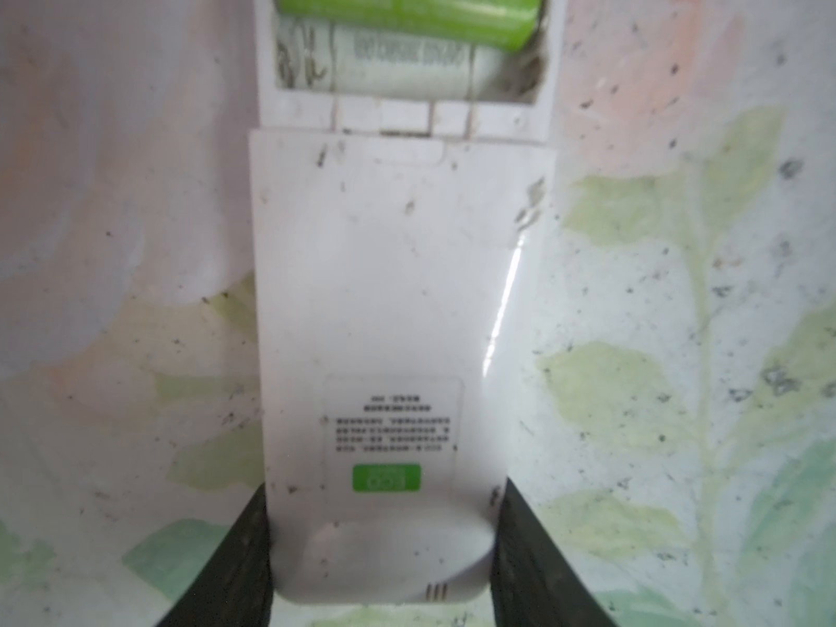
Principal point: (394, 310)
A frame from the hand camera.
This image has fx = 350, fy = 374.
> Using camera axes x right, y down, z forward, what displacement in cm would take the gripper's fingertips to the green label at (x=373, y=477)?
(-0.1, -1.6, -1.9)
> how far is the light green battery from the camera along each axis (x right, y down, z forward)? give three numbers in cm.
(2.0, -4.8, 6.5)
